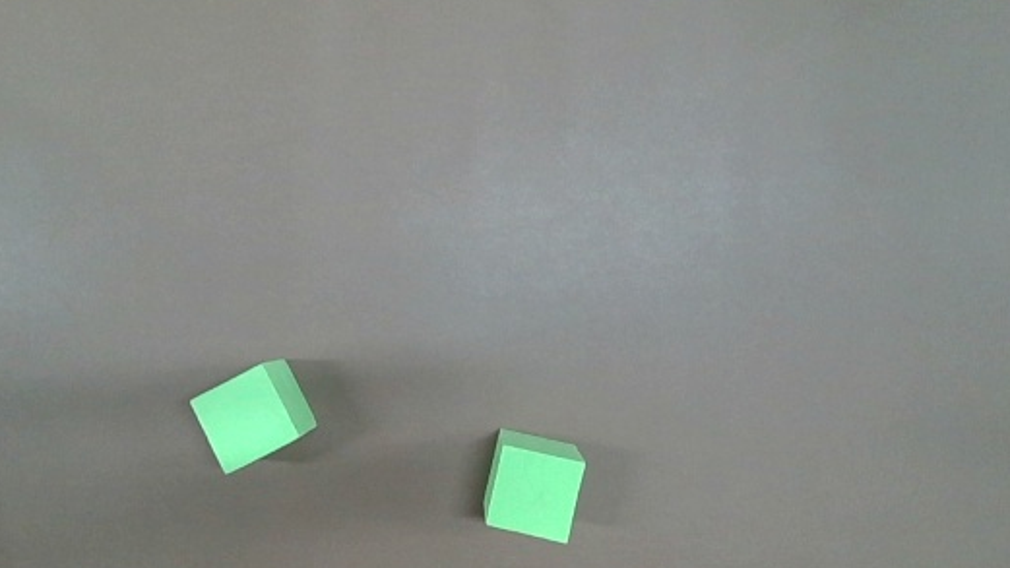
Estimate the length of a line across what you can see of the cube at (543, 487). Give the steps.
Real size: about 6.2 cm
Edge pixels: (491, 476), (576, 495)
Size in the image = sqrt((576 - 491)^2 + (495 - 476)^2) = 87 px
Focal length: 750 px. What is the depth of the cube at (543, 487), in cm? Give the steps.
Distance from the camera = focal length * real size / size in the image = 750 * 6.2 / 87 = 53.4 cm
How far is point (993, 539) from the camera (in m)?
0.583
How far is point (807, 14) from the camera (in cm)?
56.6
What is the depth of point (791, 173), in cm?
57.3
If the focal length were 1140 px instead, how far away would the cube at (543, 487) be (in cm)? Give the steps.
Distance from the camera = focal length * real size / size in the image = 1140 * 6.2 / 87 = 81.2 cm
